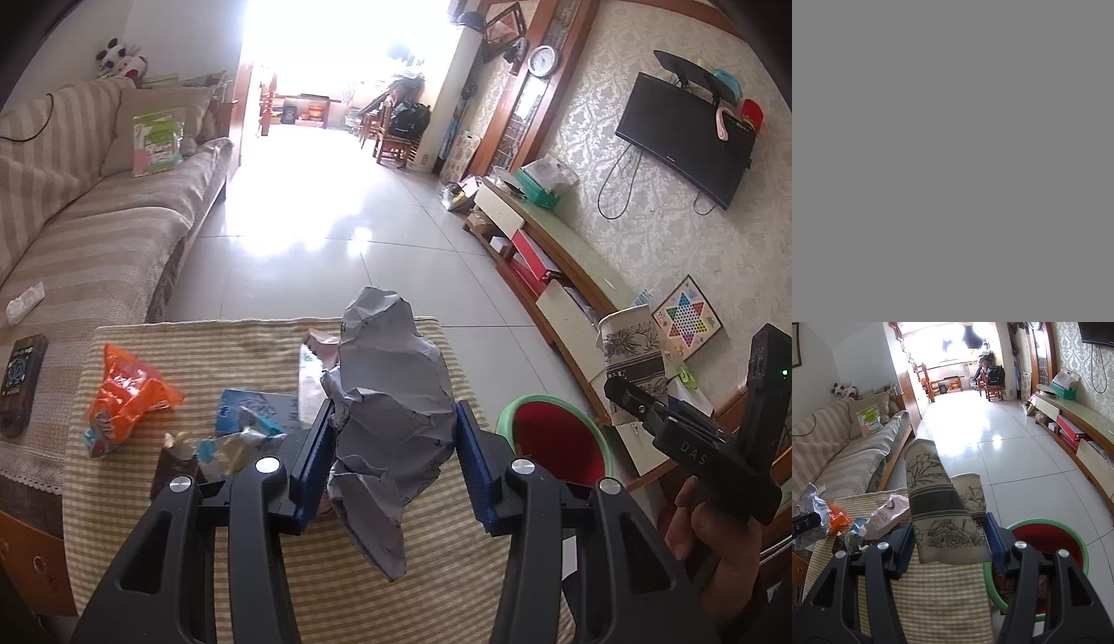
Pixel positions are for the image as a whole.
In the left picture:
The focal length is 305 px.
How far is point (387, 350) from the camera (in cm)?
10.3
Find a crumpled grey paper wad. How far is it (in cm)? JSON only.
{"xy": [391, 397], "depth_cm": 9.6}
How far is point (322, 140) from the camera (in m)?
2.853
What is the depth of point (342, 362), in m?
0.099
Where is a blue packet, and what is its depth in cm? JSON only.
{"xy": [253, 412], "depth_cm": 24.2}
